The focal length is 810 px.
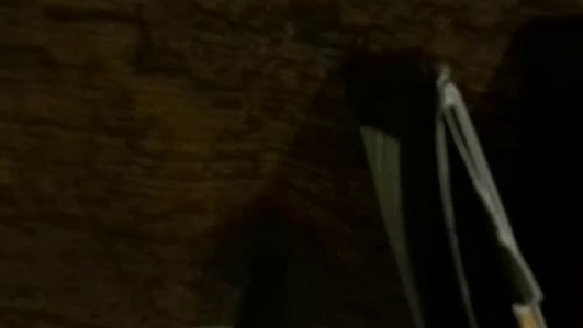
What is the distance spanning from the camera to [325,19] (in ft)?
0.71

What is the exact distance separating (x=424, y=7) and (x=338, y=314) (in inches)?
3.48

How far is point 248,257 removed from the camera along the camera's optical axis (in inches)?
8.97

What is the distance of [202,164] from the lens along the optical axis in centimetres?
22.5

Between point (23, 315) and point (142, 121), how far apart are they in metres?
0.07

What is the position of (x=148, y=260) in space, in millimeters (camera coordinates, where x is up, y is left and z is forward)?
(-28, 40, 231)

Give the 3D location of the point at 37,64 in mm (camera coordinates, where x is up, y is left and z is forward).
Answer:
(26, 67, 225)

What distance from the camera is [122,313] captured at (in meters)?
0.23

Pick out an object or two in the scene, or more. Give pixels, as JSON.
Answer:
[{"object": "splayed wallet", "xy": [565, 192]}]

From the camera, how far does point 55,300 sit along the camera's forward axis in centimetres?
23.5

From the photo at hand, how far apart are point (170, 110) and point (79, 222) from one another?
4.1cm

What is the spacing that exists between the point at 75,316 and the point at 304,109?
0.09 m

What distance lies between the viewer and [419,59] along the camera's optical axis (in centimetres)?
21.5

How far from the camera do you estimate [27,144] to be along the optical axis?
0.751ft

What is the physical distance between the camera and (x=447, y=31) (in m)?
0.21
